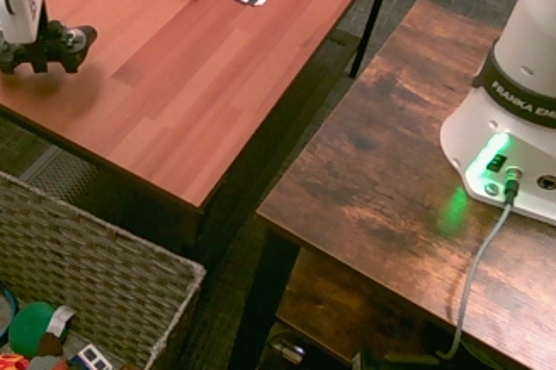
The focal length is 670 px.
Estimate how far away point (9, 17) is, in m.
0.79
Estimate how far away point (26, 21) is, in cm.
79.1
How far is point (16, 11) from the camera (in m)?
0.78
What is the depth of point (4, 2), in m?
0.78
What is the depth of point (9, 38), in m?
0.80
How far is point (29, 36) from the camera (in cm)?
80.5
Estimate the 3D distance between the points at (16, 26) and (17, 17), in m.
0.01
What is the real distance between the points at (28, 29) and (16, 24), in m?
0.01
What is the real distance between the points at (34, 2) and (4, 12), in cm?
5.6
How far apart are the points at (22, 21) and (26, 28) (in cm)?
1.0
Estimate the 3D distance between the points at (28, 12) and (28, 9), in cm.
0.4
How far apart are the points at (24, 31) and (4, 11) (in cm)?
3.4
